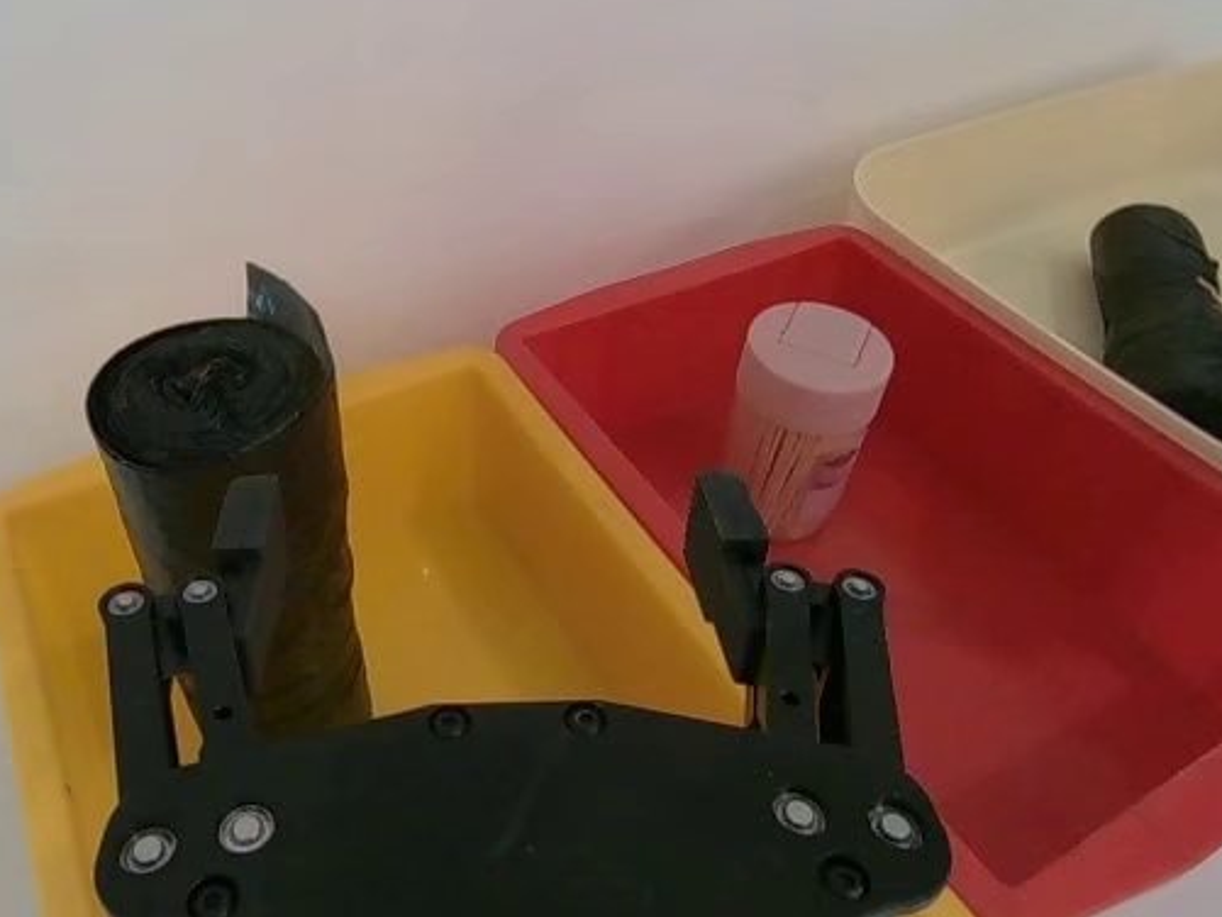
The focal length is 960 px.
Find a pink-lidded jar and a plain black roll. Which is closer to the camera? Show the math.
Pink-lidded jar: pixel (813, 374), depth ≈ 33.4 cm
Plain black roll: pixel (1171, 337), depth ≈ 42.2 cm
Compare the depths: 33.4 < 42.2
Closer: pink-lidded jar
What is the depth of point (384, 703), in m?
0.333
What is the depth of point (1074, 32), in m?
0.517
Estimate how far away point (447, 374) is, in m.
0.355
